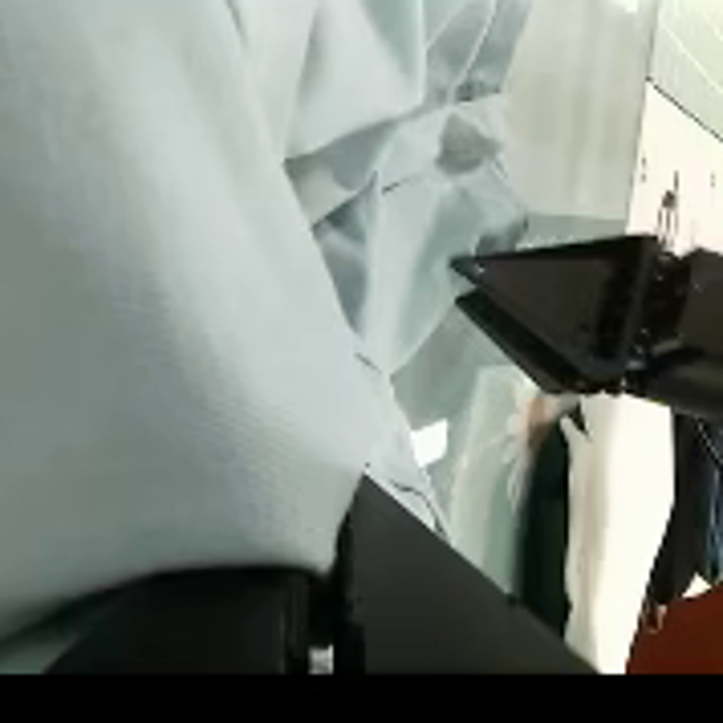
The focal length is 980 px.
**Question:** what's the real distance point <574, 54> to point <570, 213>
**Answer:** The distance is about 9.4 centimeters.

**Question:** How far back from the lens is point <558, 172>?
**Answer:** Its depth is about 56.6 centimeters.

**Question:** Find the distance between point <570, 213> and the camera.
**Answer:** Around 59.8 centimeters.

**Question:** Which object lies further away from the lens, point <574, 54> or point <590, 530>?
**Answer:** That's point <590, 530>.

